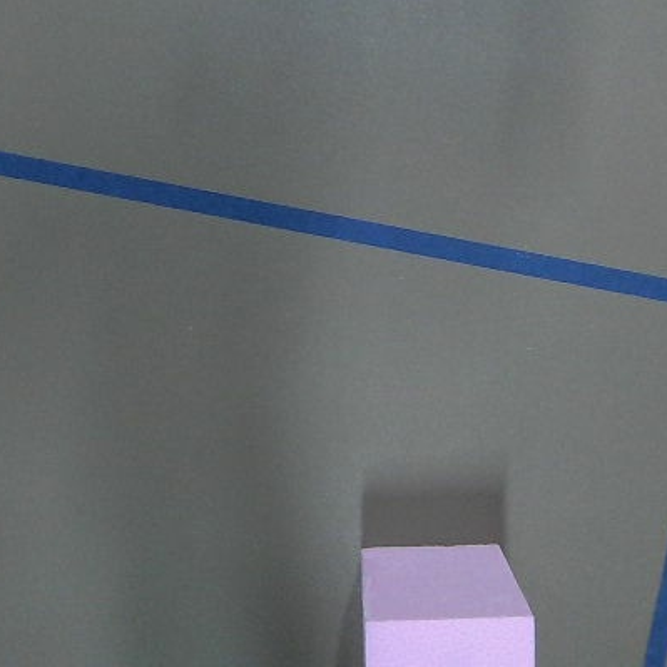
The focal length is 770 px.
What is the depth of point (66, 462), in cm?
33.2
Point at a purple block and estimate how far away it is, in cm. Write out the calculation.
Position in the image: (443, 607)
Edge pixels: (363, 605), (527, 605)
Size in pixels = 527 - 363 = 164 px
Physical size: about 6.1 cm
Distance = focal length * physical size / size in pixels = 770 * 6.1 / 164 = 28.6 cm
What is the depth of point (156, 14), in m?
0.323
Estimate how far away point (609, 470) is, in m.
0.339
